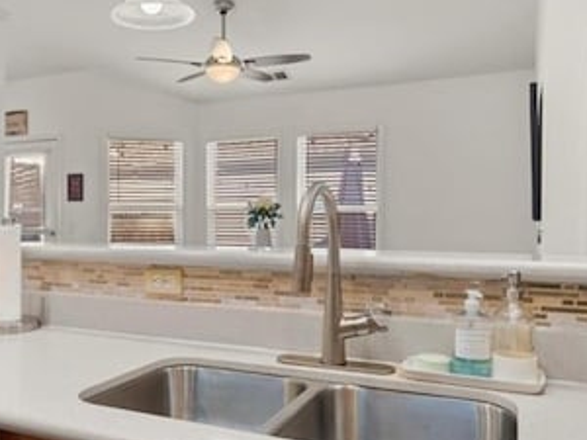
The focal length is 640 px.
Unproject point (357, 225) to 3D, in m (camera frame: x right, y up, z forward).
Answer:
(0.58, -0.06, 6.23)

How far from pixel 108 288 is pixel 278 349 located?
0.53 m

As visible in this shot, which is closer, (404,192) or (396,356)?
(396,356)

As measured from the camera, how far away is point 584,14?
283 cm

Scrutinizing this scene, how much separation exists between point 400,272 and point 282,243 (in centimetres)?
507

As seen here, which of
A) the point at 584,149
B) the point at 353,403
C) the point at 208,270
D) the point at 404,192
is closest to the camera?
the point at 353,403

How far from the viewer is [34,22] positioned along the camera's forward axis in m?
4.90

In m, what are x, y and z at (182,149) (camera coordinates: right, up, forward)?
(-1.18, 0.74, 6.65)

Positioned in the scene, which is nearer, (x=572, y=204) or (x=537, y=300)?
(x=537, y=300)

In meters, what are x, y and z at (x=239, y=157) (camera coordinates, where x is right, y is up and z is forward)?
(-0.58, 0.65, 6.65)

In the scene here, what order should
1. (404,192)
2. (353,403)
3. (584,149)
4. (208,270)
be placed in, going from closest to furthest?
1. (353,403)
2. (208,270)
3. (584,149)
4. (404,192)

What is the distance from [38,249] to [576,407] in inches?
55.0

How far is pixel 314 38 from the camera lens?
5.03 meters

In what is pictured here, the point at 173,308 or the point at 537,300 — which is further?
the point at 173,308

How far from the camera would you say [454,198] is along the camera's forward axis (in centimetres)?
586

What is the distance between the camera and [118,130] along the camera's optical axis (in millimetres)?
6153

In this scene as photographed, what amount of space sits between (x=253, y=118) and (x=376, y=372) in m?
5.42

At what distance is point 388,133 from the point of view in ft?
19.9

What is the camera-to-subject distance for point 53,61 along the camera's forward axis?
18.6ft

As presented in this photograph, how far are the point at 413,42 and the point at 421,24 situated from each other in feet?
1.06

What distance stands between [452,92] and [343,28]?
1.46 metres

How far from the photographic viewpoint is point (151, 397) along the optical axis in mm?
1377

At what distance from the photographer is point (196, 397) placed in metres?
1.43
